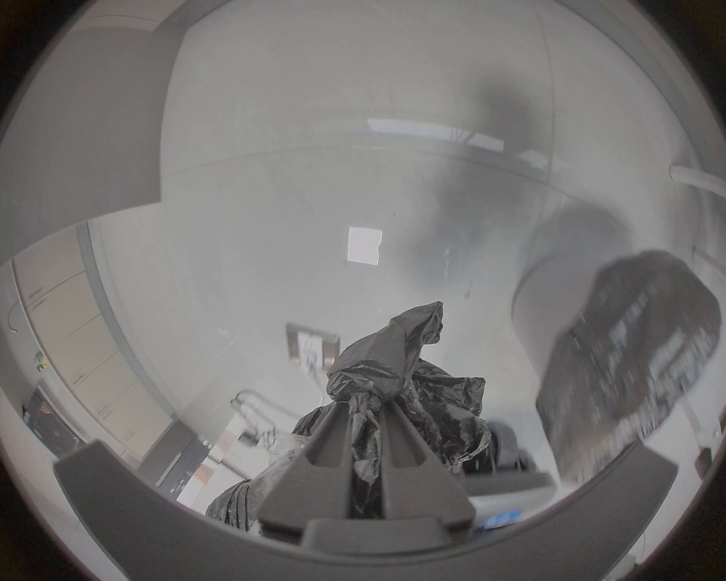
How far into the scene is the spot at pixel [321, 145], counting from the camera?
Roughly 232 millimeters

How far into the scene is the spot at pixel [243, 190], counting from the camera?
Roughly 280 millimeters

How far into the scene is the spot at pixel [504, 277], counting from the camera?
Roughly 254 millimeters

How far into the scene is the spot at pixel [361, 246], counting from the camera?
Roughly 283 millimeters

How far into the scene is the spot at pixel [436, 131], counting from the camera?
Roughly 196 millimeters

How far into the scene is the spot at pixel [454, 128], counting from the camera?
Roughly 189 millimeters

What distance is the spot at pixel [304, 237] from the camera at?
Roughly 294 millimeters

